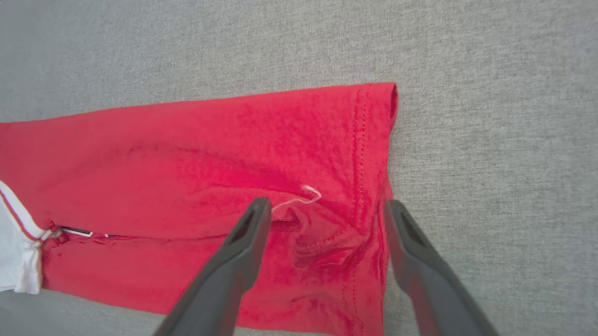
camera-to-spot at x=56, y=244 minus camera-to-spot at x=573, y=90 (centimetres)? Estimated 12.7 centimeters.
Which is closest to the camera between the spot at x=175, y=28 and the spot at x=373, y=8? The spot at x=373, y=8, it seems.
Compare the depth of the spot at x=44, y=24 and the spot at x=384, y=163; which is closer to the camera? The spot at x=384, y=163 is in front.
